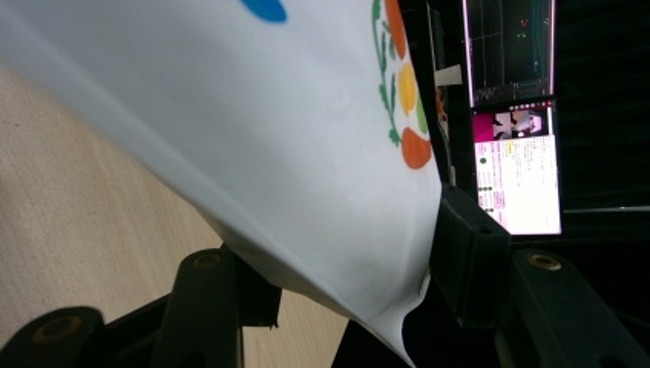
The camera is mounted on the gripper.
[request] From this vantage point, how far off is the lit monitor at (515,170)? Answer in metres.
[reply] 3.88 metres
[request] what is distance of the spot at (526,115) to the camera
Answer in metres.
[reply] 3.83 metres
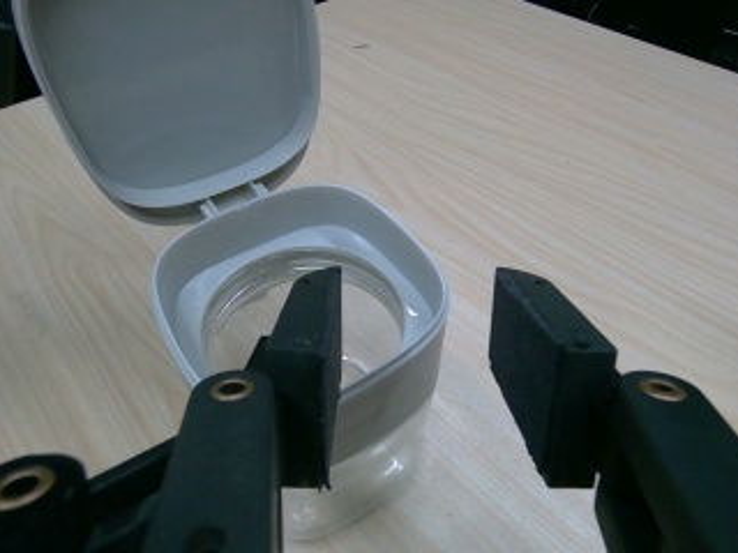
[request] From this vantage point, how far off is the spot at (559,402)? Answer in metres.
[reply] 0.07 metres
[request] what is distance of the spot at (383,349) to the camera
Answer in metres.
[reply] 0.25 metres
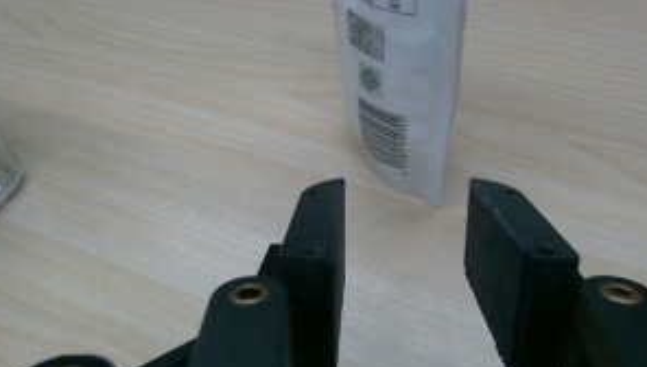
[request] From this vantage point, how far off is the pouch at (401,46)? Answer in metres.
[reply] 0.17 metres
[request] what is distance of the spot at (97,125) to the camera
Answer in metres.
[reply] 0.28 metres
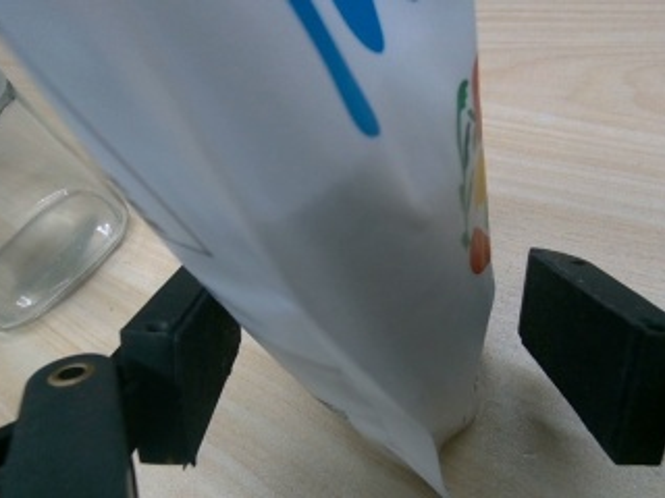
[request] From this vantage point, how far off is the spot at (279,403)? Answer in metres.
[reply] 0.13 metres
[request] what is distance of the spot at (514,355) to the camera
Answer in metres.
[reply] 0.12 metres
